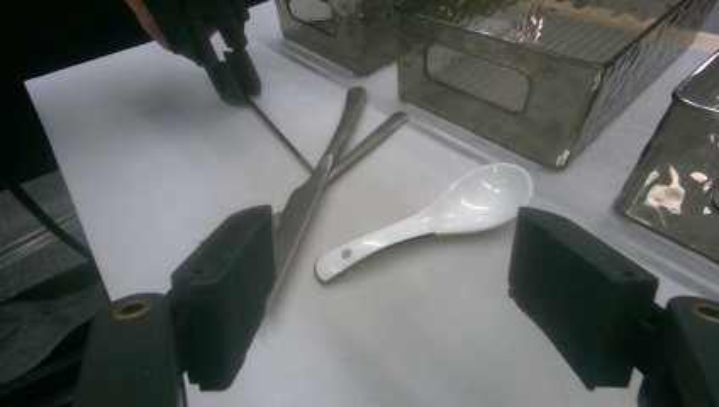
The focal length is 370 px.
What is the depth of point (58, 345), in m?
0.237
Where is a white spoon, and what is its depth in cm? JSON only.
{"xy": [477, 206], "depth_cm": 22.5}
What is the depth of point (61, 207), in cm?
125.4
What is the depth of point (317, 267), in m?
0.208
